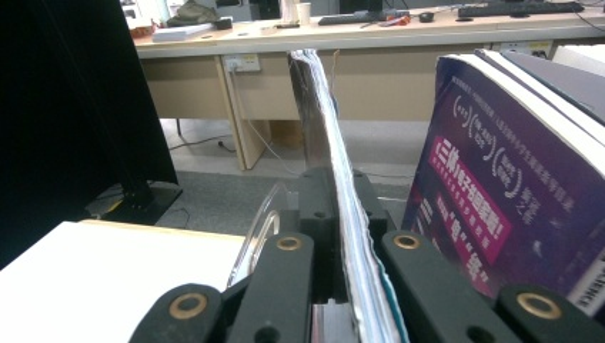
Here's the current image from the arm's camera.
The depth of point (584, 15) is 1.121 metres.
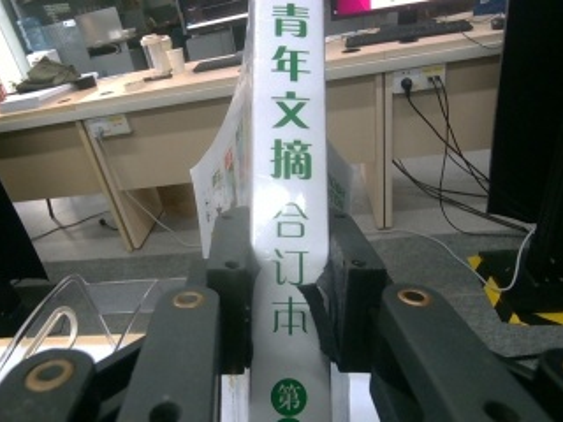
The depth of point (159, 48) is 1.599 metres.
